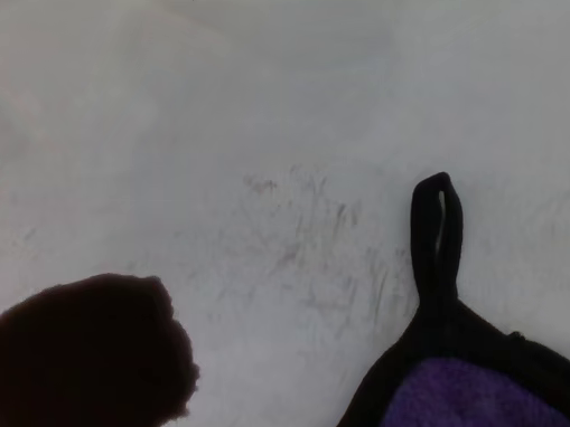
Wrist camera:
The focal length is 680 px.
If I'm looking through this camera, how far away is pixel (123, 332)? Reply in plain English. Answer: 213 millimeters from the camera.
If I'm looking through this camera, how far away is pixel (564, 344)? Reply in plain English. Answer: 216 millimeters from the camera.
If I'm looking through this camera, how far away is the stain at (77, 372)? Reply in plain English. Answer: 208 millimeters from the camera.
If I'm looking through this camera, how far away is pixel (3, 12)? Reply in plain English. Answer: 260 millimeters from the camera.
If I'm looking through this camera, how far away is pixel (187, 8)? Reply in plain English. Answer: 264 millimeters from the camera.
If I'm looking through this camera, how far away is pixel (175, 54)? Reply in plain English. Answer: 255 millimeters from the camera.
